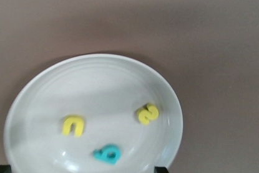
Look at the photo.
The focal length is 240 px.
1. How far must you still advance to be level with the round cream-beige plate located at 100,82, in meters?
roughly 0.112 m
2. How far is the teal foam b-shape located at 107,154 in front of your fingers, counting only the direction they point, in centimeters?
roughly 13.7 cm
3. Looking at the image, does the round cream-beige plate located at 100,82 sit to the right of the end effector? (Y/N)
Y
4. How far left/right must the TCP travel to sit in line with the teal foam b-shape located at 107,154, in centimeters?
2.1 cm to the right
